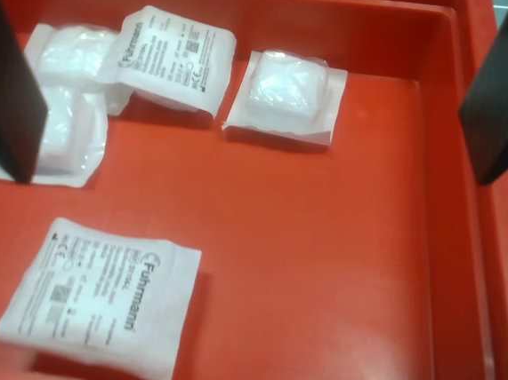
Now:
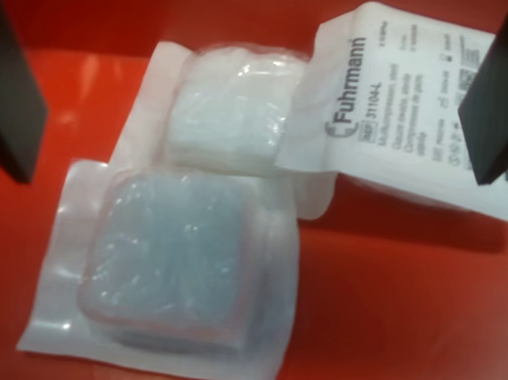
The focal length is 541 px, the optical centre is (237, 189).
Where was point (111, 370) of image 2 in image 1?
[5, 182]
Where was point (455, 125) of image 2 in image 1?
[181, 65]
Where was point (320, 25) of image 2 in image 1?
[126, 17]
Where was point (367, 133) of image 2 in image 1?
[137, 66]
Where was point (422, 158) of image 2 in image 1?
[162, 79]
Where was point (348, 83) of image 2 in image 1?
[131, 43]
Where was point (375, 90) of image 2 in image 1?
[143, 47]
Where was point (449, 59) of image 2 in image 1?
[182, 35]
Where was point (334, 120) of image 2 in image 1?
[123, 60]
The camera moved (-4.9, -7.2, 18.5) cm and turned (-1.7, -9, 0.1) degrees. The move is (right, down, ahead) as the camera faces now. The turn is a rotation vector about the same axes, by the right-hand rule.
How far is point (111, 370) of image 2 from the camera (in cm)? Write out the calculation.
Same point in image 1: (5, 182)
Lens distortion: small
With the camera's turn undone = (5, 182) rotated by (1.7, 9, -0.1) degrees = (100, 167)
Disparity in y = 167 - 370 = -203 px
Pixels from centre = 167 - 189 = -22 px
Depth = (focal length · move down - pixels from centre · move ahead) / disparity = (541 · (-7.2) - (-22) · 18.5) / (-203) = (-3895.2 - (-407)) / (-203) = -3488.2 / (-203) = 17.2 cm
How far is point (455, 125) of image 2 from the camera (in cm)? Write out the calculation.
Same point in image 1: (181, 65)
Lens distortion: small
With the camera's turn undone = (181, 65) rotated by (1.7, 9, -0.1) degrees = (266, 49)
Disparity in x = 266 - 455 = -189 px
Pixels from centre = 266 - 237 = 29 px
Depth = (focal length · move right - pixels from centre · move ahead) / disparity = (541 · (-4.9) - 29 · 18.5) / (-189) = (-2650.9 - 536.5) / (-189) = -3187.4 / (-189) = 16.9 cm
